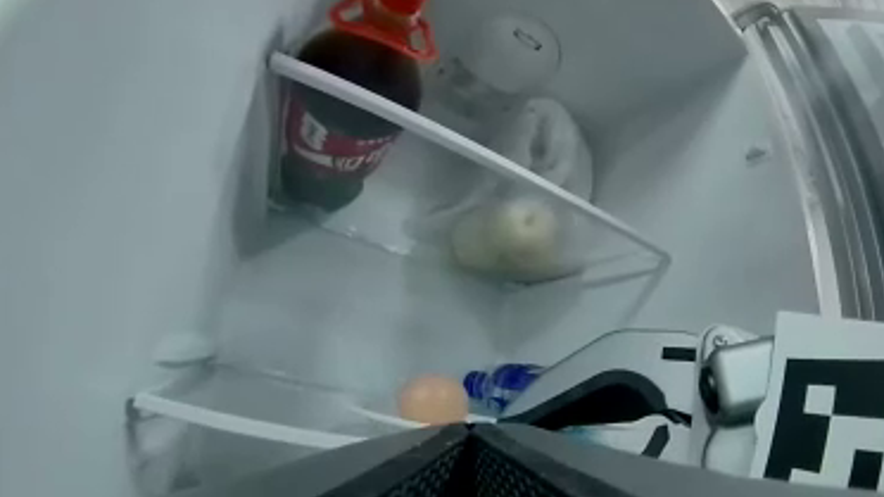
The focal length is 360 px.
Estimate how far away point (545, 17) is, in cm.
34.4
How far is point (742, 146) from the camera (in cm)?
31.8
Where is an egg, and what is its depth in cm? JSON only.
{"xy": [431, 403], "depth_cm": 23.1}
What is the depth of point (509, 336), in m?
0.54
